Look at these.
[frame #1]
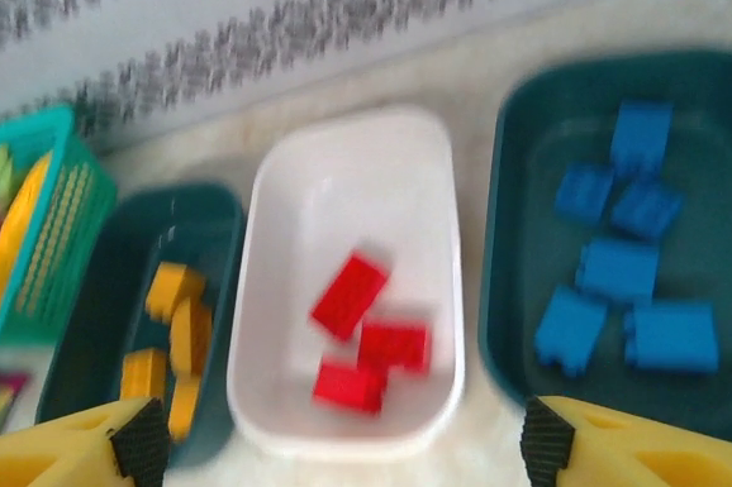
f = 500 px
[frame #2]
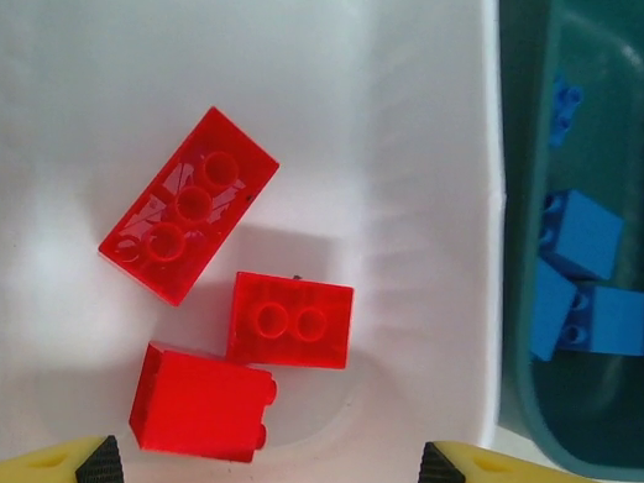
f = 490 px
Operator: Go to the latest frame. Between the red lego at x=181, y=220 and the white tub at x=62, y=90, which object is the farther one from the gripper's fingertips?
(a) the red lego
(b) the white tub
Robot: (b) the white tub
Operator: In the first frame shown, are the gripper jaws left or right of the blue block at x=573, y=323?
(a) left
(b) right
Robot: (a) left
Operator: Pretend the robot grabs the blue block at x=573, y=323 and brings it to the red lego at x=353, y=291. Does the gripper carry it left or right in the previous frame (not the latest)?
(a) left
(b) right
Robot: (a) left
